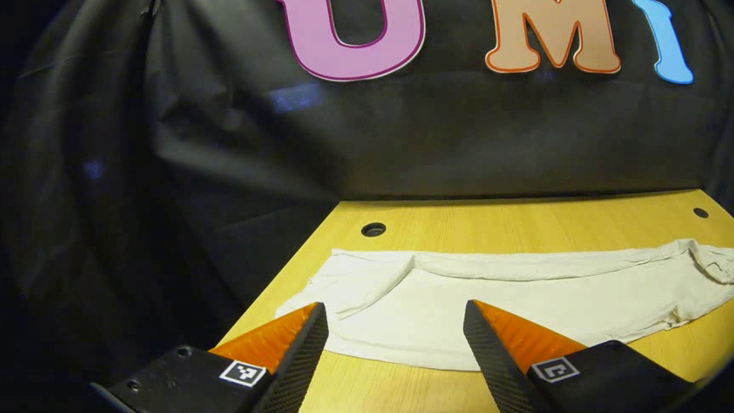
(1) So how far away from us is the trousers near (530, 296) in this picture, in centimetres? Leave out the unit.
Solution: 31.5
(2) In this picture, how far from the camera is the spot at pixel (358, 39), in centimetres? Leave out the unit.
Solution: 40.8
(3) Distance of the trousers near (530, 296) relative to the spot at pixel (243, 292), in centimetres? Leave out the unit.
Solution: 80.9
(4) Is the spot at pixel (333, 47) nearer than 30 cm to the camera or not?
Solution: no
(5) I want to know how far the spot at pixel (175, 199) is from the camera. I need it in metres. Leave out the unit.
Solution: 0.601
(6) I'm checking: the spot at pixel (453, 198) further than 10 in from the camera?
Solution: yes
